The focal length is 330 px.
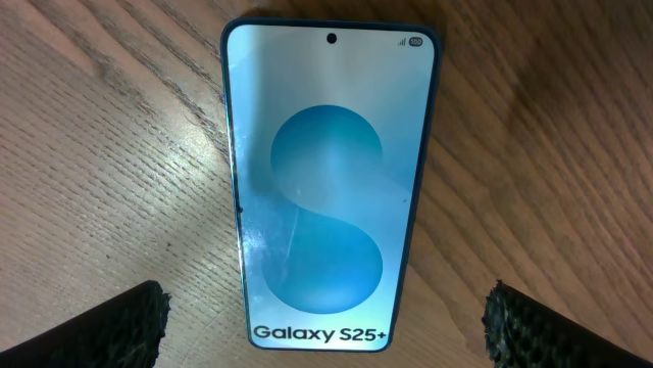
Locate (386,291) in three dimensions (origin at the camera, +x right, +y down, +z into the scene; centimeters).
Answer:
(2.7, 5.1, 15.7)

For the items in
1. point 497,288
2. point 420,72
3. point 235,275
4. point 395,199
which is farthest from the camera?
point 235,275

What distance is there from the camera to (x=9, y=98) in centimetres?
12.4

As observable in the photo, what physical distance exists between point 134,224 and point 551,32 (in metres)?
0.187

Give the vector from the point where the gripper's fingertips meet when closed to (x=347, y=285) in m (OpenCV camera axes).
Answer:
(0.010, 0.014, 0.060)

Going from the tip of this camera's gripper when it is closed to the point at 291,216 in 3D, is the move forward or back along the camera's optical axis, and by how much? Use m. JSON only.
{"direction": "forward", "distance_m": 0.044}

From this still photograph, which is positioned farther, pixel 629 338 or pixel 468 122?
pixel 629 338

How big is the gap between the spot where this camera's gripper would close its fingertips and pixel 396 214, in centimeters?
5.7

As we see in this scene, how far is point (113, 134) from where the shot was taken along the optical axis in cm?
13.1

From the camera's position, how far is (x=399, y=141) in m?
0.125

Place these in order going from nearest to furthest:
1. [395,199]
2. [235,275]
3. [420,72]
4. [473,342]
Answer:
[420,72], [395,199], [235,275], [473,342]

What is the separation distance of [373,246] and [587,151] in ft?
0.325

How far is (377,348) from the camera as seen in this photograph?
17.3 centimetres

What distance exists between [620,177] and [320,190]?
0.133 meters

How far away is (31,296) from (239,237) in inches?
4.65

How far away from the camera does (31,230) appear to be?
5.87 inches

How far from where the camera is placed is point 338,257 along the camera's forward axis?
148mm

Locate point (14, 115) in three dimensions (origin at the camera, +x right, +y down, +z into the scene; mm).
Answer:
(-122, -27, 127)

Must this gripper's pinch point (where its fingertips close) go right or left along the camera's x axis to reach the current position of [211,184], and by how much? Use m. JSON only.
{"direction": "left", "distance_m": 0.049}

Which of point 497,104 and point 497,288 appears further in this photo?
point 497,104

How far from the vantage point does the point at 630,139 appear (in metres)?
0.137

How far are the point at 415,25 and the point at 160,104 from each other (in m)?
0.098

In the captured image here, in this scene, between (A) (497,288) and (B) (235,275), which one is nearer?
(A) (497,288)

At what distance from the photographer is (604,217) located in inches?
6.03

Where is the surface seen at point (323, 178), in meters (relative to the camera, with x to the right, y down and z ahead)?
(-0.002, -0.002, 0.132)

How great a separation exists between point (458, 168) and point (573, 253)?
8.0 centimetres

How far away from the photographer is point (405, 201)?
137mm
